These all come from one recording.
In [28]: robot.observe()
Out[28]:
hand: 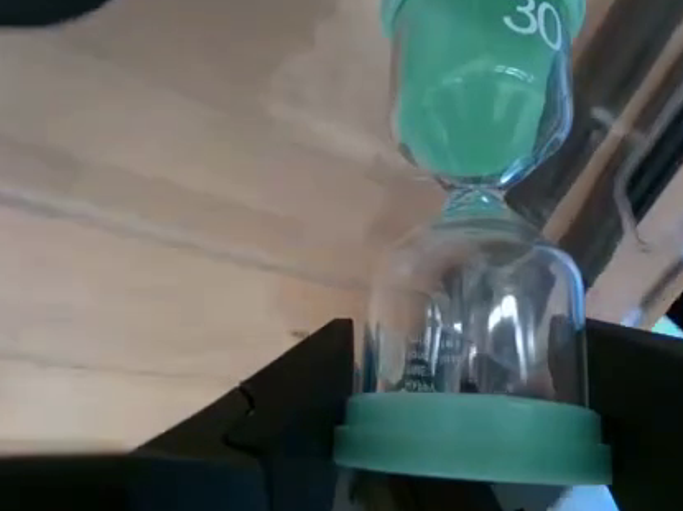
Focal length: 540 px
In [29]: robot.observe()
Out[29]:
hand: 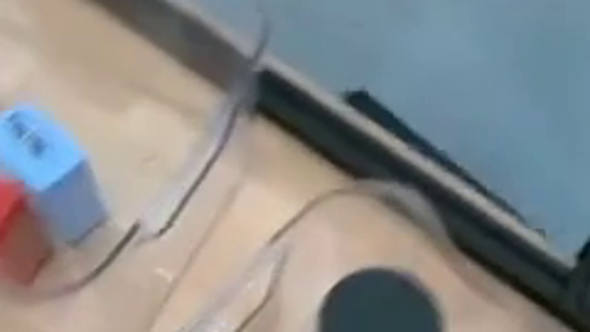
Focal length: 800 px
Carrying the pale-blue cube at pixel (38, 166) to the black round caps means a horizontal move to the right in the frame.
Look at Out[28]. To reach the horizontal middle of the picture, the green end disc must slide left.
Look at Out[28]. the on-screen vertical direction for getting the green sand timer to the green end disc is down
